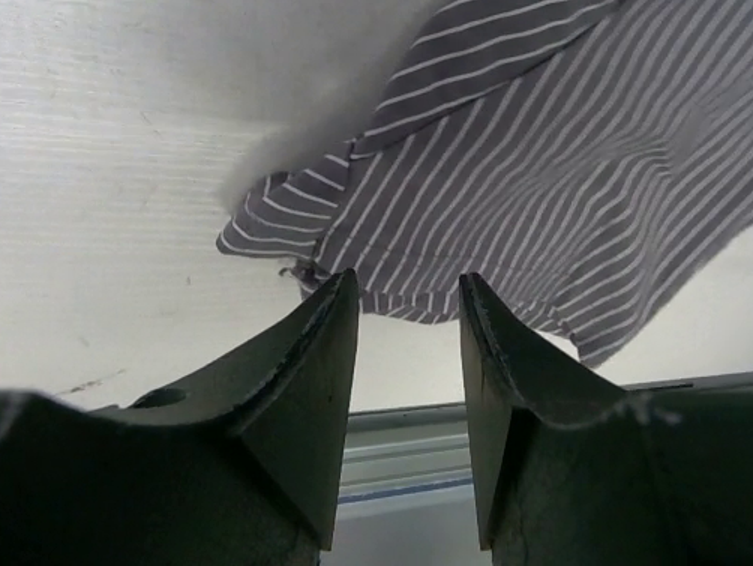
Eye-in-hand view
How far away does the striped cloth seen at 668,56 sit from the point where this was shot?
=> 18.6 centimetres
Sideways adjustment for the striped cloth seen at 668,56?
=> right 7.9 centimetres
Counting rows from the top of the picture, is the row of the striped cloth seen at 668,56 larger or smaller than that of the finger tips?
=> smaller
